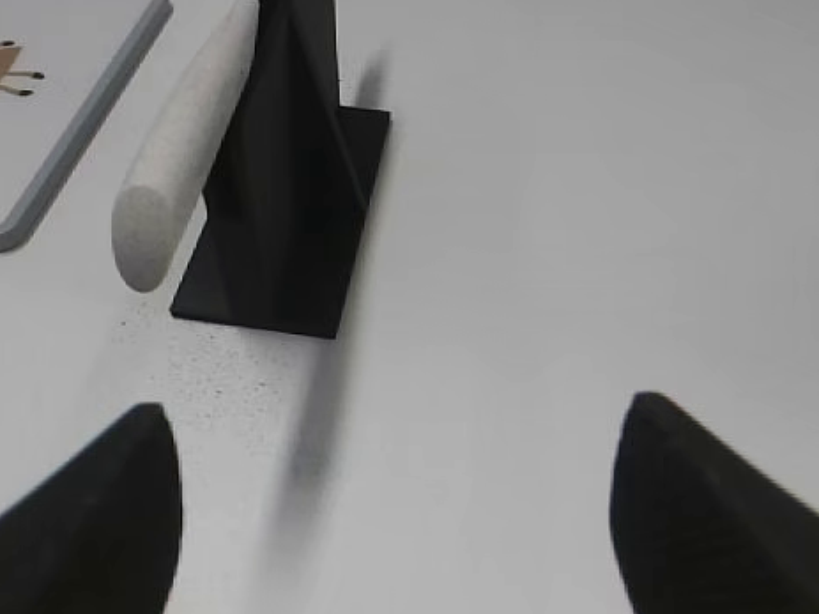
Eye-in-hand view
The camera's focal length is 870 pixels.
Query: What's the sideways correction so the jaws line up with the knife near <154, 204>? Round it. Answer in a sentence.
Result: The left-right offset of the knife near <154, 204> with respect to the end effector is 3 inches left.
Query: How far ahead of the fingertips is the knife near <154, 204>, measured along the gripper's pointing direction? Round it. Answer in a sentence.
Result: Along where the gripper points, the separation between its tips and the knife near <154, 204> is 5 inches.
